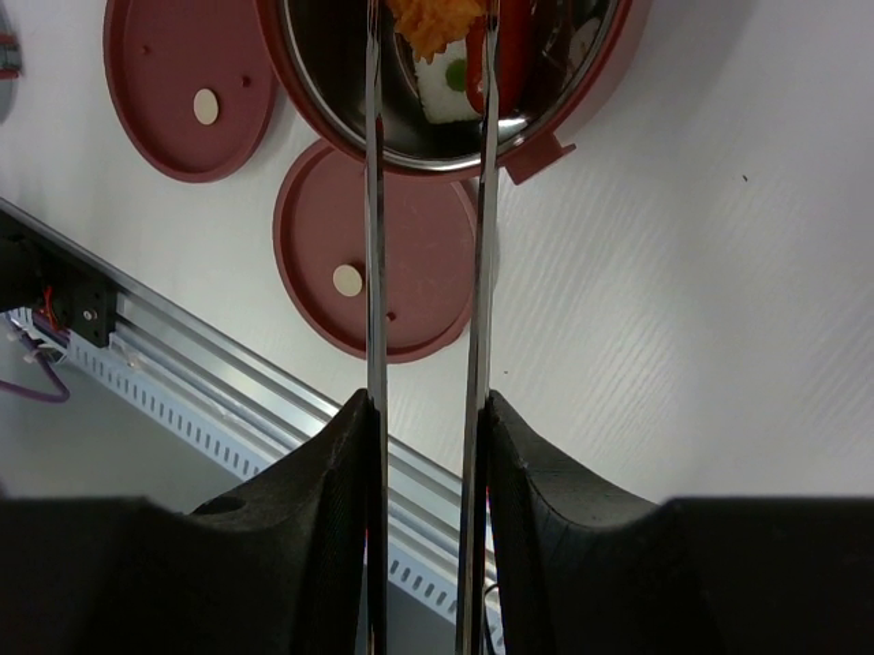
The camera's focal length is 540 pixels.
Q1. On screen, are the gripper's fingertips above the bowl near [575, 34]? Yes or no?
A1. no

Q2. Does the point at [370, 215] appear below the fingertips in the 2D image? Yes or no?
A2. no

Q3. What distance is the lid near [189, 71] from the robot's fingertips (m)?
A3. 0.308 meters

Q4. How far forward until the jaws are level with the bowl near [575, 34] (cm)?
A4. 15.5 centimeters

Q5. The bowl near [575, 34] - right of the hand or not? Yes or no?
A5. yes

